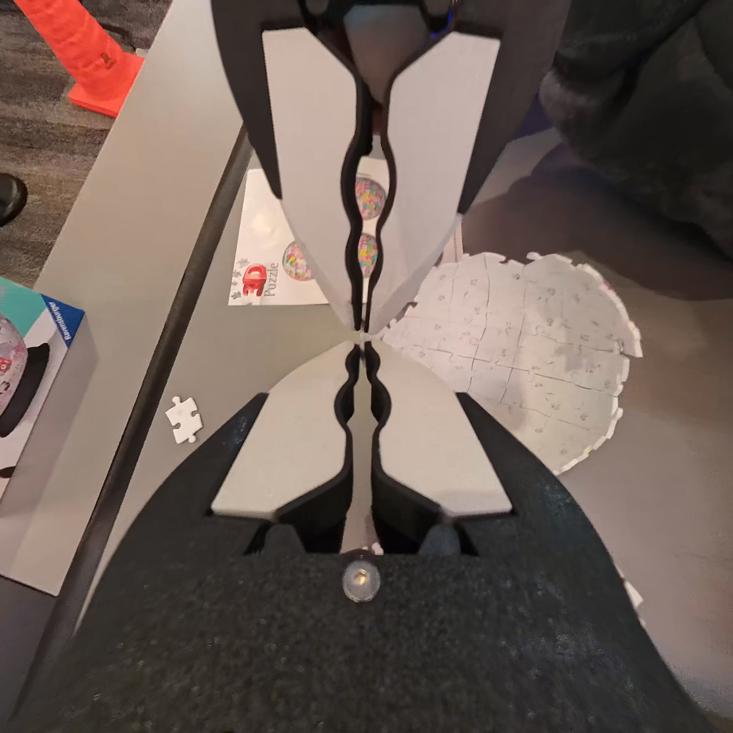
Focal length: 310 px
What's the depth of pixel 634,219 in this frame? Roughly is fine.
Approx. 26 centimeters.
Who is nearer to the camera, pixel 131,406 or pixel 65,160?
Pixel 131,406.
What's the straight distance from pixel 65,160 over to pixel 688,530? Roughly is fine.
Approx. 204 centimeters.
